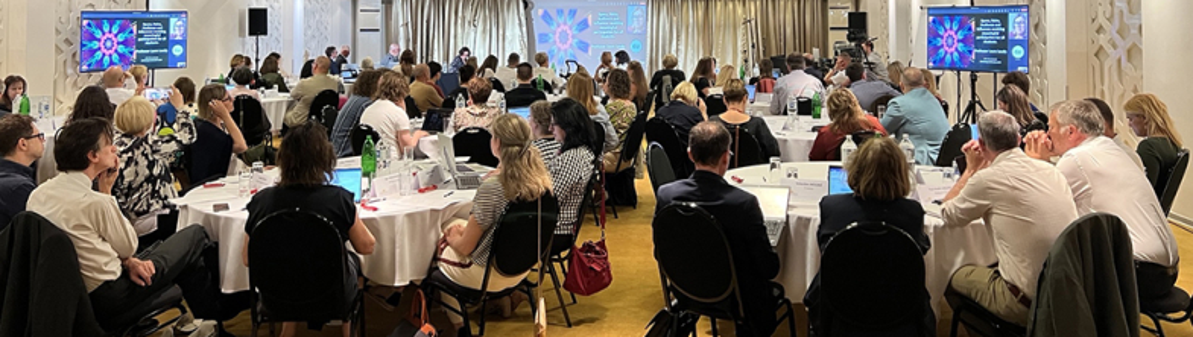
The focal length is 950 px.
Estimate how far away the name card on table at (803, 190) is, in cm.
400.4
